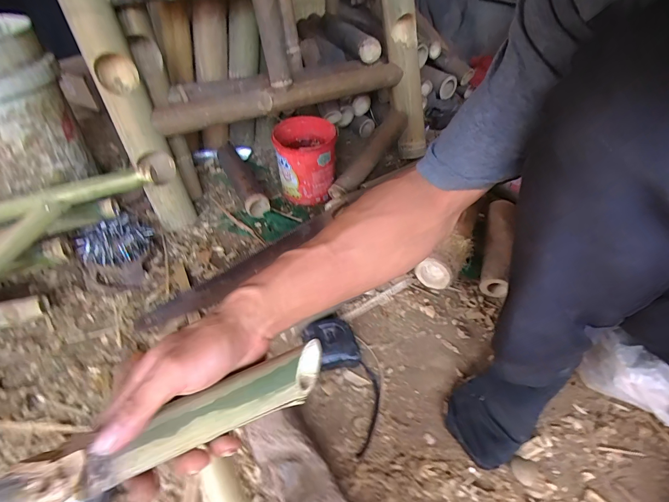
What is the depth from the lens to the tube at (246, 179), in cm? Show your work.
Edge pixels: (222, 145), (263, 216)
Real span parallel to the image plane ≈ 20.2 cm
Span in the image = √((263 - 222)² + (216 - 145)²) = 82 px
Focal length ≈ 350 px
Depth = focal length × real span / span in the image = 350 × 20.2 / 82 = 86.2 cm
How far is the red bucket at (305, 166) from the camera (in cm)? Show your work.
Edge pixels: (304, 115), (304, 205)
Real span parallel to the image plane ≈ 21.5 cm
Span in the image = 205 - 115 = 90 px
Depth = focal length × real span / span in the image = 350 × 21.5 / 90 = 83.6 cm
